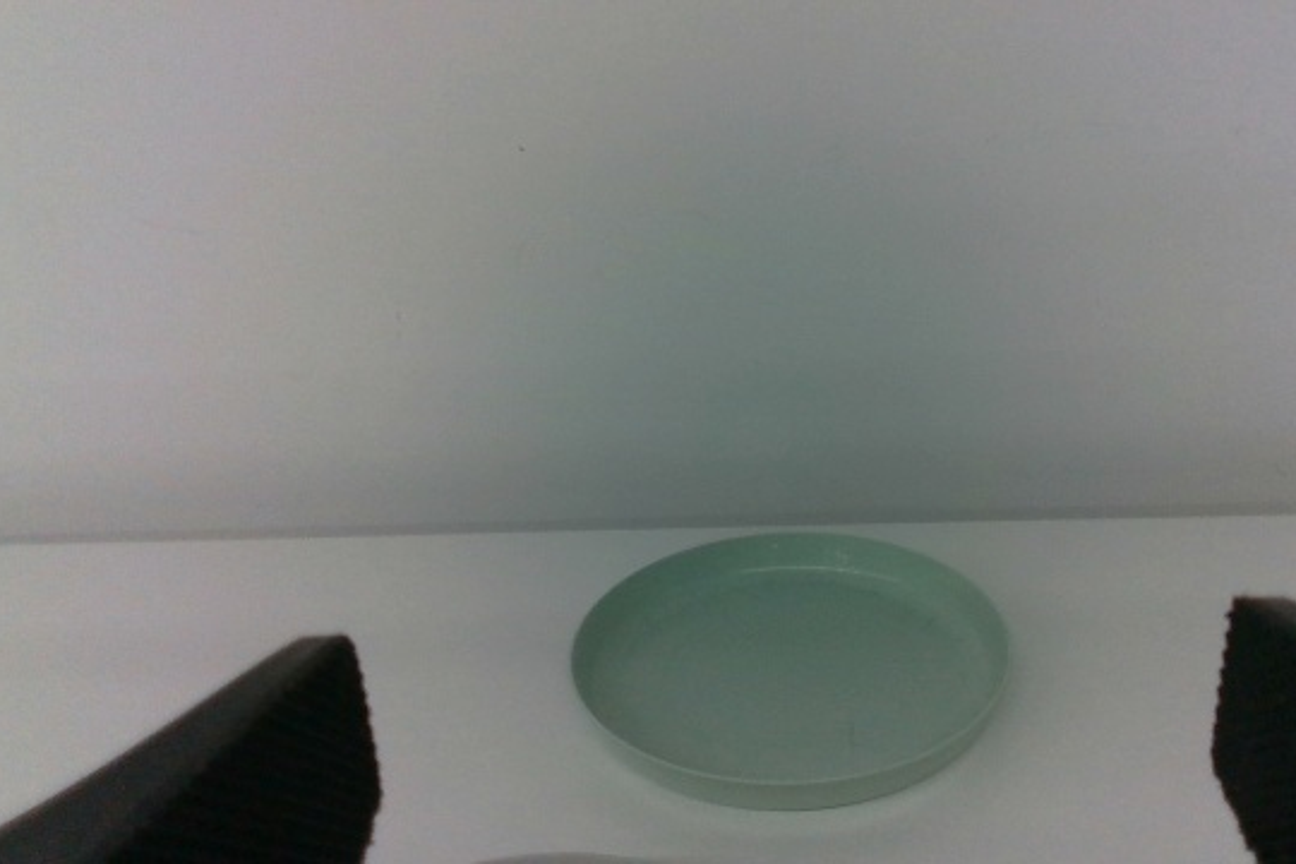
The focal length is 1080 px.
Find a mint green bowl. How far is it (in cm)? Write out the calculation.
Pixel: (793, 656)
Edges: (572, 670), (1006, 670)
Apparent size = 1006 - 572 = 434 px
Physical size ~ 18.4 cm
Distance = focal length * physical size / apparent size = 1080 * 18.4 / 434 = 45.8 cm
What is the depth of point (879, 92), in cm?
57.6
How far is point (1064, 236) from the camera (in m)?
0.611
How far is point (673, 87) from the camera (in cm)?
57.6
